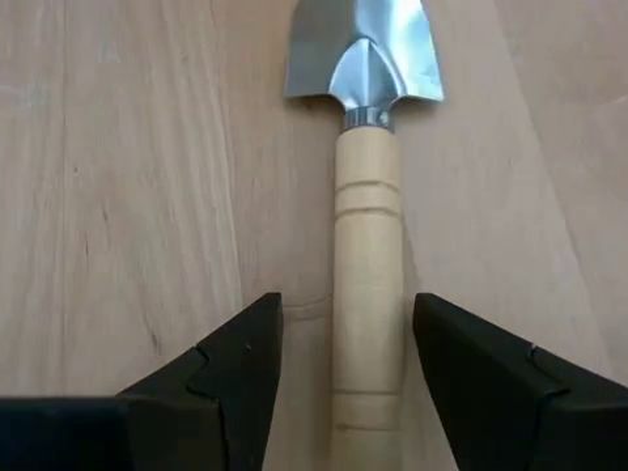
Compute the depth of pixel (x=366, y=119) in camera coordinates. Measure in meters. 0.117 meters
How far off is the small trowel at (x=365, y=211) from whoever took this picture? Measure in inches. 4.3 inches
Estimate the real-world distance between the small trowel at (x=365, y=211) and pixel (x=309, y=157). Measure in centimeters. 2.5 centimeters
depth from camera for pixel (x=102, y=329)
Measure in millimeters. 106 millimeters
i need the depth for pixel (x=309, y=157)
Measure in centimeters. 12.2 centimeters
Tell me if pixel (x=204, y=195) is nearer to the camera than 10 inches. yep
